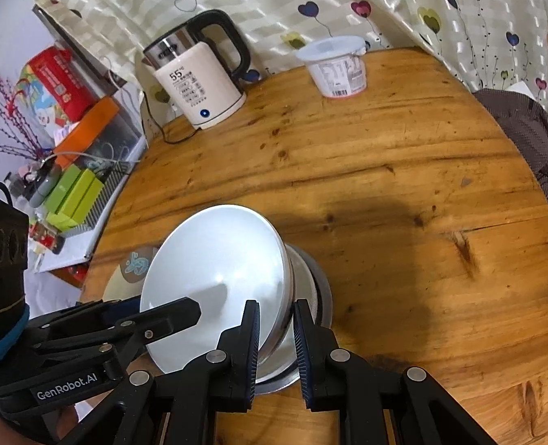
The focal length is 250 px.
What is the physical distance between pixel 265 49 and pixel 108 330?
0.620m

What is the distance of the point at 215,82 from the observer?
1.484 feet

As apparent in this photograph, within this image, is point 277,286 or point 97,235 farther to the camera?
point 97,235

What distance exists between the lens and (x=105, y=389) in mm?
72

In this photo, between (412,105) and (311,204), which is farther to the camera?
(412,105)

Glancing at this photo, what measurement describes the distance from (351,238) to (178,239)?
0.506ft

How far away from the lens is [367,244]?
0.721 ft

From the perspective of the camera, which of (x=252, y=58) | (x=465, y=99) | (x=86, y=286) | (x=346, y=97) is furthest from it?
(x=252, y=58)

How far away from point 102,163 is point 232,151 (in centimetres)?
51.5

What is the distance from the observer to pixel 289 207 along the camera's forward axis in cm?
28.6

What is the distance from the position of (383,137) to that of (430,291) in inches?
8.00

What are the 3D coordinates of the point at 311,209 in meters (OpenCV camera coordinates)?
(0.040, -0.014, 0.271)

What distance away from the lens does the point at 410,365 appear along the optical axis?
0.146 m

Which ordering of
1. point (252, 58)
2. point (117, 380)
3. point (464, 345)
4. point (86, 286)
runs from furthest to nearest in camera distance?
point (252, 58) → point (86, 286) → point (464, 345) → point (117, 380)

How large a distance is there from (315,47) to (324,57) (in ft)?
0.226

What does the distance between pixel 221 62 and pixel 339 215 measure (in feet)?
1.418

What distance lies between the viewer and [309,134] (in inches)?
13.80

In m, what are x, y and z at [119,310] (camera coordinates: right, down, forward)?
(-0.114, 0.063, 0.151)

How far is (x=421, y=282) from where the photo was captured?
7.05 inches

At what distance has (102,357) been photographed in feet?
0.247

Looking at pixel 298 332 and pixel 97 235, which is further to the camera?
pixel 97 235

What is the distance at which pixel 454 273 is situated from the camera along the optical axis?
6.63 inches

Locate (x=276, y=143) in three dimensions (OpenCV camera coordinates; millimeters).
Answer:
(4, -121, 371)
